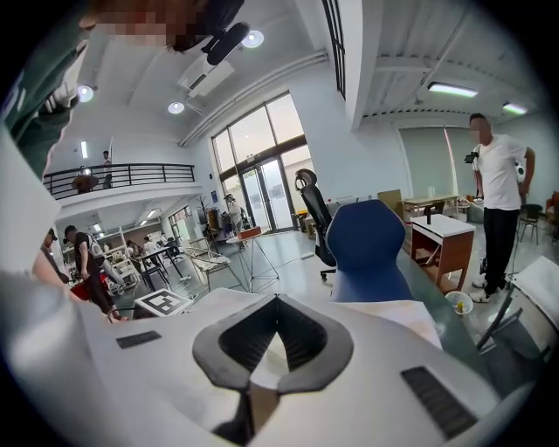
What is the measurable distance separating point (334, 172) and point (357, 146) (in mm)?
834

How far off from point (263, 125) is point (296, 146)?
135.3 cm

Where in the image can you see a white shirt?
[498, 202]

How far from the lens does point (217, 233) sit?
4469mm

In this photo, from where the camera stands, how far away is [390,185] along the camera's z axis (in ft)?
7.839

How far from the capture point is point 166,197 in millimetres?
3839

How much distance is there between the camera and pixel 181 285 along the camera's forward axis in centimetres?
202.6

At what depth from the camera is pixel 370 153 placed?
2.396 metres

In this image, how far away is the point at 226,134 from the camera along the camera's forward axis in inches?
155.33

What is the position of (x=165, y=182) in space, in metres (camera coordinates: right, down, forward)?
(-3.971, -1.597, 3.601)

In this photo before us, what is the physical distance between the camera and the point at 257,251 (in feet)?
9.651

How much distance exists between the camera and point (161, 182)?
343.3cm

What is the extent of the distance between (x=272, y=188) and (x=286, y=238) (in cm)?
166.0

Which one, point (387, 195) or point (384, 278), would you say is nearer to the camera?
point (384, 278)

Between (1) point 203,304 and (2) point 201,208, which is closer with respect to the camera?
(1) point 203,304

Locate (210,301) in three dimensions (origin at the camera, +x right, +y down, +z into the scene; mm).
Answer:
(-217, 234, 358)

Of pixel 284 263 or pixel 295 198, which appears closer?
pixel 284 263

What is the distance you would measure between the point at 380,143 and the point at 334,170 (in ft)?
4.173
